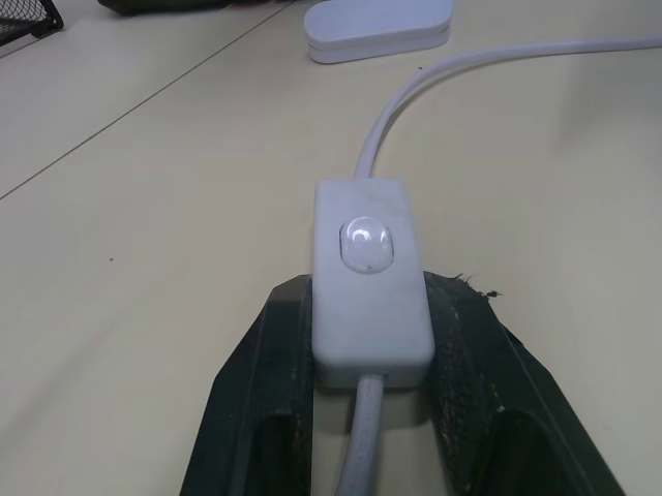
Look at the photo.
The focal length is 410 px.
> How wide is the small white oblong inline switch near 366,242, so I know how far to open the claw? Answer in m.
0.012 metres
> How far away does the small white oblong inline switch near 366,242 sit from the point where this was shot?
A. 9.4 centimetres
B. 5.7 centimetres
A
